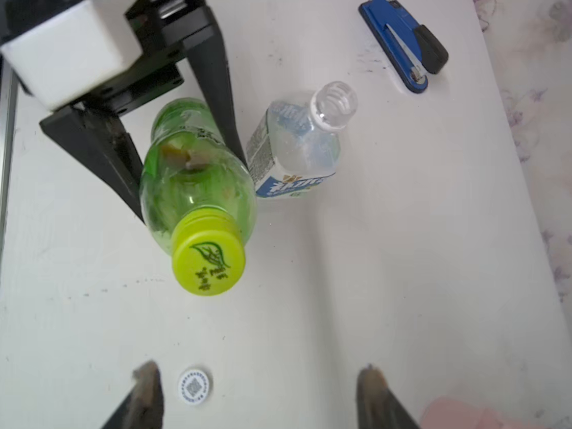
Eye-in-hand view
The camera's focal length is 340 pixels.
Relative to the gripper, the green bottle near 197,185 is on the left.
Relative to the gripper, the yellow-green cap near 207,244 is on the left.
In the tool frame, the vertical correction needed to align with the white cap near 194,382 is 21.7 cm down.
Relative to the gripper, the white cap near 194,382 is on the left.
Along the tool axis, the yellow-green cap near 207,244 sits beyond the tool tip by 5.0 cm.
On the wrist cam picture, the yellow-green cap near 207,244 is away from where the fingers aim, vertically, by 1.1 cm up.
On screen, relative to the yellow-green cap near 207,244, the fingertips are lower.
